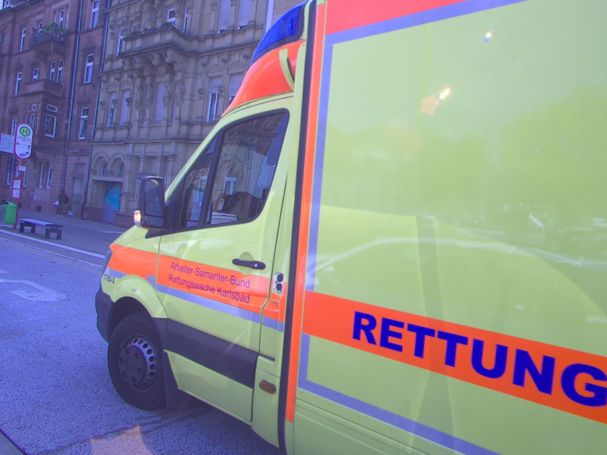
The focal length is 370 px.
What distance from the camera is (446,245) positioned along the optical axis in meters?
1.48

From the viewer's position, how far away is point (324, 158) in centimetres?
165

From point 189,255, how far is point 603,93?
217cm

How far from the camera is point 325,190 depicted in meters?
1.81

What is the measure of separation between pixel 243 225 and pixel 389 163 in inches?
37.2

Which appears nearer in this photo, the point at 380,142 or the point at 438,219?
the point at 438,219

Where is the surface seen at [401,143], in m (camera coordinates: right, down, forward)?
(0.42, -0.35, 1.62)

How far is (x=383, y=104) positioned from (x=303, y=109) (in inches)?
23.3

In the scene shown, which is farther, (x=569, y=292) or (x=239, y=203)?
(x=239, y=203)

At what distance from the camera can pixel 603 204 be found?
117 centimetres

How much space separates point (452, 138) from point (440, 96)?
0.14m

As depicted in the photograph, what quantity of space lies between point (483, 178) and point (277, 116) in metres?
1.24

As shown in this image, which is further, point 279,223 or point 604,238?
point 279,223

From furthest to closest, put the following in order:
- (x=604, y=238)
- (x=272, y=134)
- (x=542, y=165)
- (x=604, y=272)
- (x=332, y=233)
(x=272, y=134) > (x=332, y=233) > (x=542, y=165) > (x=604, y=238) > (x=604, y=272)

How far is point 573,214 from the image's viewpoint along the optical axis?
3.42 ft

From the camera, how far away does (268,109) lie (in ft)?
6.69

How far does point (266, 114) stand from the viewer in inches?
83.2

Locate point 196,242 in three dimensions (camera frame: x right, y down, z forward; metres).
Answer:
(-0.68, 0.09, 2.41)

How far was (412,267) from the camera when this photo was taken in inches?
60.7

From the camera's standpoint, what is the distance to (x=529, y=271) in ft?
3.59

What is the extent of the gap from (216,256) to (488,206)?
5.24ft

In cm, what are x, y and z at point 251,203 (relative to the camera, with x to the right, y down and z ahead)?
(-29, -13, 211)

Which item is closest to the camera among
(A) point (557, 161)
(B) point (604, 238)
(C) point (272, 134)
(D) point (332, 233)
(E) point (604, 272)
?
(E) point (604, 272)
